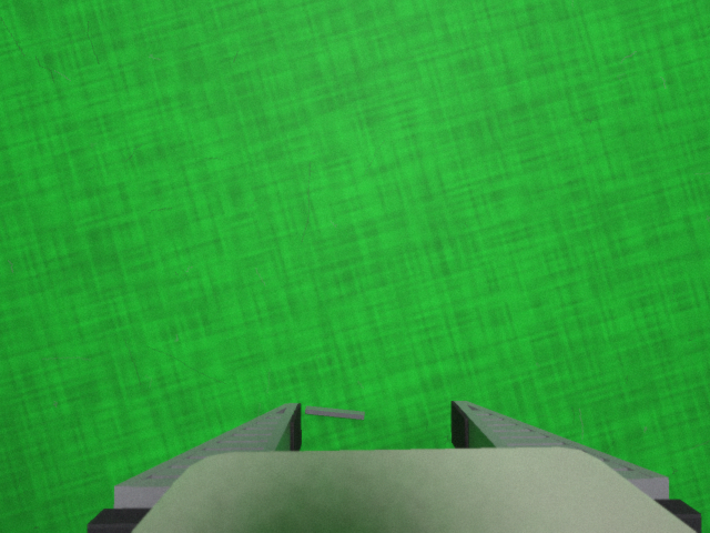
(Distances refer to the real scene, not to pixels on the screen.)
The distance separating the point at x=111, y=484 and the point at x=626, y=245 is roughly 13 in.
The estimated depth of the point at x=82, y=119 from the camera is 8 in.
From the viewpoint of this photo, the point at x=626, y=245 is 8 in away.
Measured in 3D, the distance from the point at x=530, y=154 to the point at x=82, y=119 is 10 in.
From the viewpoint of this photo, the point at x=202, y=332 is 8 in away.
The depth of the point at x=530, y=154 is 8 in.
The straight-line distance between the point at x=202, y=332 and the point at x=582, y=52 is 11 in.
